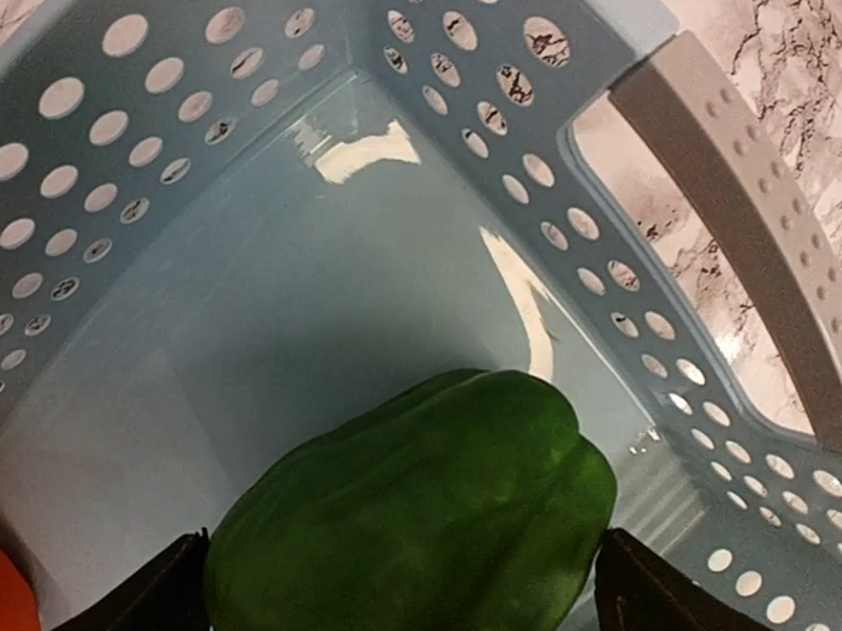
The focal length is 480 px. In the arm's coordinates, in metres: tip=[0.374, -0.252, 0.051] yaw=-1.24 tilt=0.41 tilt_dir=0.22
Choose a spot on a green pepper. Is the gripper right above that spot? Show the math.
Green pepper: pixel (440, 519)
Going straight down, the gripper lands at: (402, 564)
Error right in the picture: about 0.006 m
Error up in the picture: about 0.018 m
Picture right, in the arm's axes = (cos(yaw), sin(yaw)) = (cos(-1.24), sin(-1.24)) = (0.325, -0.946)
Picture up, in the arm's axes = (-sin(yaw), cos(yaw)) = (0.946, 0.325)
Move = error right * picture right + error up * picture up = 0.006 * (0.325, -0.946) + 0.018 * (0.946, 0.325) = (0.019, 0.000) m
New position = tip + move = (0.374, -0.252) + (0.019, 0.000) = (0.393, -0.252) m
Length of the move = sqrt(0.019^2 + 0.000^2) = 0.019 m
Lined up (within 0.02 m)? 0.019 < 0.02, so yes
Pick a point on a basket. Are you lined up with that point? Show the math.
Basket: pixel (249, 201)
Going straight down, the gripper lands at: (402, 564)
Error right in the picture: about -0.040 m
Error up in the picture: about 0.086 m
Picture right, in the arm's axes = (cos(yaw), sin(yaw)) = (cos(-1.24), sin(-1.24)) = (0.325, -0.946)
Picture up, in the arm's axes = (-sin(yaw), cos(yaw)) = (0.946, 0.325)
Move = error right * picture right + error up * picture up = -0.040 * (0.325, -0.946) + 0.086 * (0.946, 0.325) = (0.068, 0.066) m
New position = tip + move = (0.374, -0.252) + (0.068, 0.066) = (0.442, -0.186) m
Length of the move = sqrt(0.068^2 + 0.066^2) = 0.095 m
Lined up (within 0.02 m)? 0.095 >= 0.02, so no
